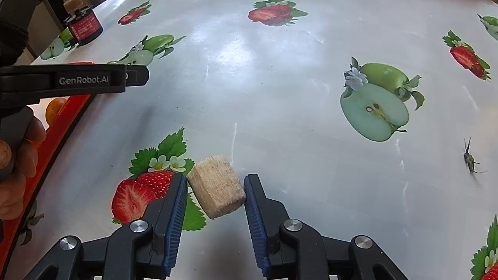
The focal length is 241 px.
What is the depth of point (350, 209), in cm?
11.9
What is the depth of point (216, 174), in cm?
11.1
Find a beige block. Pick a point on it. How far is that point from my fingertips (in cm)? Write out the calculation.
Where the fingertips would meet: at (215, 185), depth ≈ 12.9 cm
Beige block: at (216, 191), depth ≈ 10.6 cm
Ahead = object depth - fingertip depth = 10.6 - 12.9 = -2.3 cm
Right of the fingertips ≈ 0.0 cm
Down from the fingertips ≈ -0.3 cm
Distance = sqrt(ahead^2 + right^2 + down^2) = sqrt((-2.3)^2 + 0.0^2 + (-0.3)^2) = 2.3 cm
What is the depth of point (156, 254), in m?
0.067
